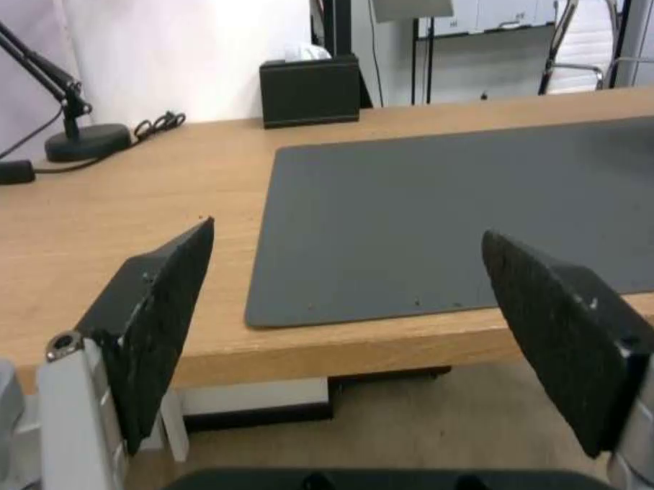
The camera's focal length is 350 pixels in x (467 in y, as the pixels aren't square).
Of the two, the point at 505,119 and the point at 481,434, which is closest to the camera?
The point at 505,119.
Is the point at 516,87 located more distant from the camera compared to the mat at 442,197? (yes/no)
Yes.
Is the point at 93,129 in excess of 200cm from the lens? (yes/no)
No.
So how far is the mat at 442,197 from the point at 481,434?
93.9cm.
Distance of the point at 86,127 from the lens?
70.2cm.
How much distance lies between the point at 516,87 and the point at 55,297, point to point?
345.1cm.
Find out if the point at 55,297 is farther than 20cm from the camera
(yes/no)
Yes.
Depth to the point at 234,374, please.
25.1cm.
